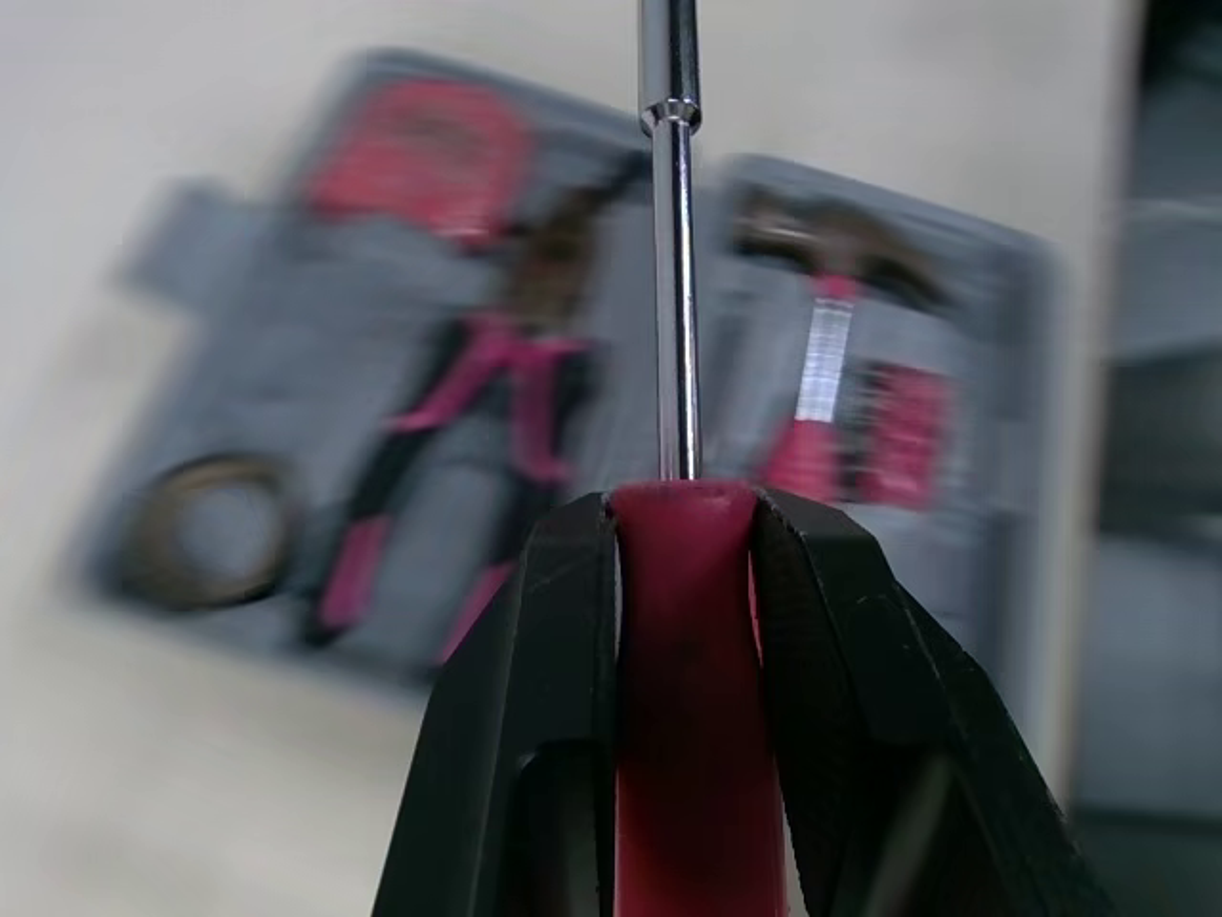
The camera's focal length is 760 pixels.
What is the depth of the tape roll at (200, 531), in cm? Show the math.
Actual span ~ 4.1 cm
Opposite edges: (126, 531), (293, 531)
Span in pixels = 293 - 126 = 167 px
Distance = focal length * actual span / span in pixels = 760 * 4.1 / 167 = 18.7 cm
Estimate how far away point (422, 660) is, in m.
0.19
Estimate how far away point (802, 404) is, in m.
0.23
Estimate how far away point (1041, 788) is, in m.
0.06
